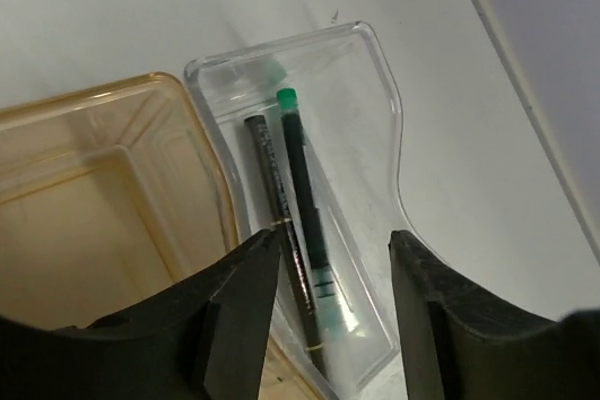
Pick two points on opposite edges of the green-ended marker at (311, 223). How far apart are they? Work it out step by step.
Physical size ≈ 11.6 cm
Endpoints: (287, 89), (332, 332)
Apparent size = √((332 − 287)² + (332 − 89)²) = 247 px
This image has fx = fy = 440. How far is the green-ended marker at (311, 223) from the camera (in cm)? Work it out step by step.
Distance = focal length × physical size ÷ apparent size = 440 × 11.6 ÷ 247 = 20.7 cm
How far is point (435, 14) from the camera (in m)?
0.297
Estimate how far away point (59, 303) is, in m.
0.144
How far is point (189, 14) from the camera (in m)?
0.191
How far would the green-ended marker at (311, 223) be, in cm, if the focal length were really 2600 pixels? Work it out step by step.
Distance = focal length × physical size ÷ apparent size = 2600 × 11.6 ÷ 247 = 122.1 cm
